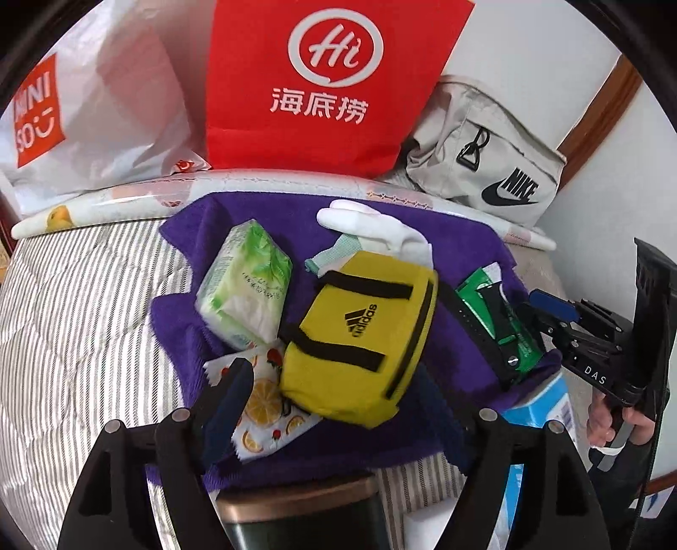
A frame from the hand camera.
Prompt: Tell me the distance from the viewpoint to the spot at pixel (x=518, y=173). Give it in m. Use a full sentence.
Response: The spot at pixel (x=518, y=173) sits 0.276 m from the camera.

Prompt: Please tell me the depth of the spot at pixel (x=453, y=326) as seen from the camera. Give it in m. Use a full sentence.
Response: The depth of the spot at pixel (x=453, y=326) is 0.230 m.

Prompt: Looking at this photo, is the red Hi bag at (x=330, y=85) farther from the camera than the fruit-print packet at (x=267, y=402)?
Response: Yes

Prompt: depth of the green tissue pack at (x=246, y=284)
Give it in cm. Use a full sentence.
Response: From where the picture was taken, the green tissue pack at (x=246, y=284) is about 14.4 cm away.

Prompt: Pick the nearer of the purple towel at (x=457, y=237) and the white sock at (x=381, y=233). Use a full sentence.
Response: Looking at the purple towel at (x=457, y=237) and the white sock at (x=381, y=233), the camera sits closer to the white sock.

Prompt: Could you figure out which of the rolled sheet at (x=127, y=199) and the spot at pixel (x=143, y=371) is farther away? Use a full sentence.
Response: Between the rolled sheet at (x=127, y=199) and the spot at pixel (x=143, y=371), the object deeper in the scene is the rolled sheet at (x=127, y=199).

